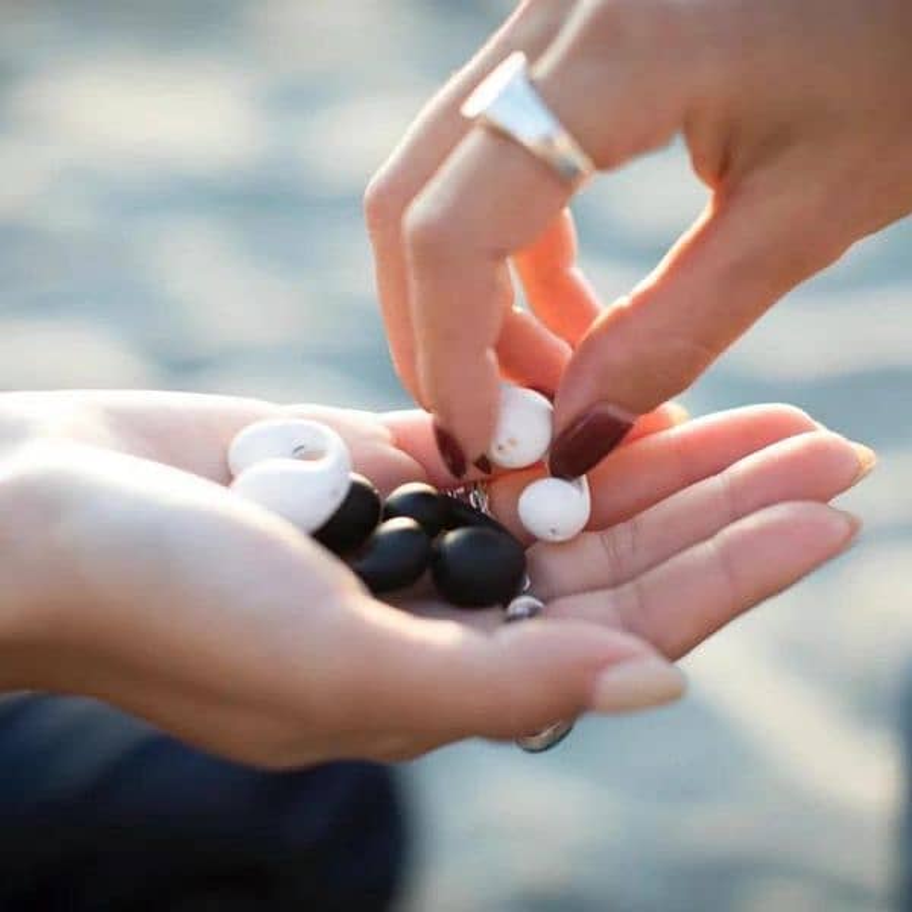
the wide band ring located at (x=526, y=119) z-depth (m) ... 0.399
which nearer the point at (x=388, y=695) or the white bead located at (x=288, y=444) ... point at (x=388, y=695)
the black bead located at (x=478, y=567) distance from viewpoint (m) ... 0.420
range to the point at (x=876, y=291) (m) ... 0.585
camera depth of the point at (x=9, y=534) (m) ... 0.403
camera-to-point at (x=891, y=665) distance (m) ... 0.478
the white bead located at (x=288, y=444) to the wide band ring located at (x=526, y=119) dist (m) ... 0.079
